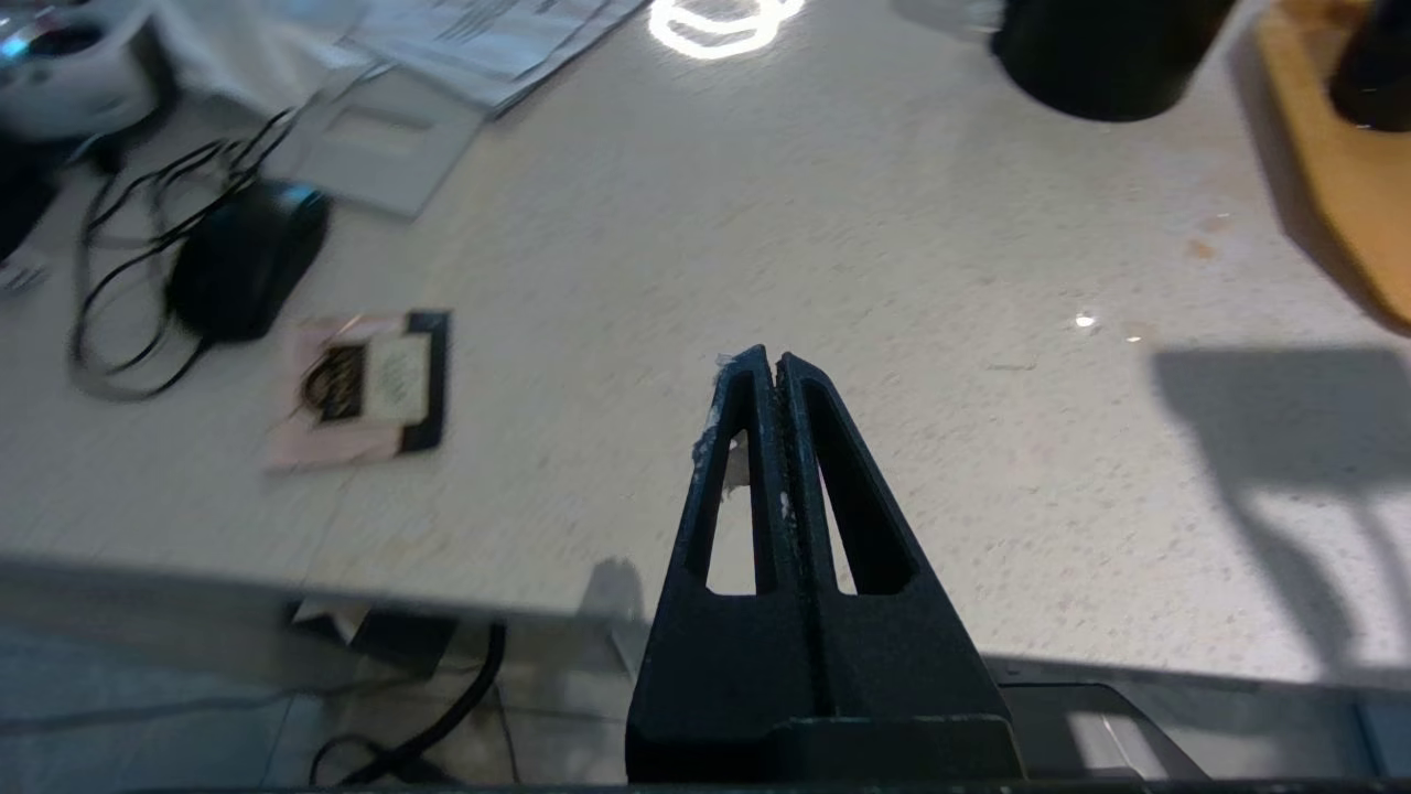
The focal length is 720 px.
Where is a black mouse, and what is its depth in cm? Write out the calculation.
Location: (251, 246)
Endpoints: (196, 333), (291, 183)
Size in the image = √((291 - 196)² + (333 - 183)²) = 178 px
True size ≈ 10.4 cm
Depth = focal length · true size / size in the image = 720 · 10.4 / 178 = 42.1 cm
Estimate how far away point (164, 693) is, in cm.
113.8
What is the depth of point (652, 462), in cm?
36.1
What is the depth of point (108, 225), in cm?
43.9
